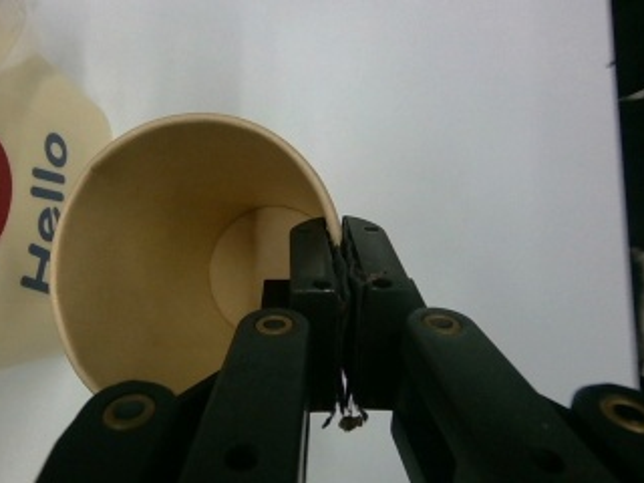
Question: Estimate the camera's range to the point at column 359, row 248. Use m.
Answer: 0.097

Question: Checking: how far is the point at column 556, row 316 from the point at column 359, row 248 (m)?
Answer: 0.151

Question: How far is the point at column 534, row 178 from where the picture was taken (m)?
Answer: 0.215

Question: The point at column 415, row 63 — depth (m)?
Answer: 0.227

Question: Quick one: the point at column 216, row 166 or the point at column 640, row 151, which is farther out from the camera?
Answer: point at column 640, row 151

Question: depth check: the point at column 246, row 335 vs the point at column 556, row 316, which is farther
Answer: point at column 556, row 316

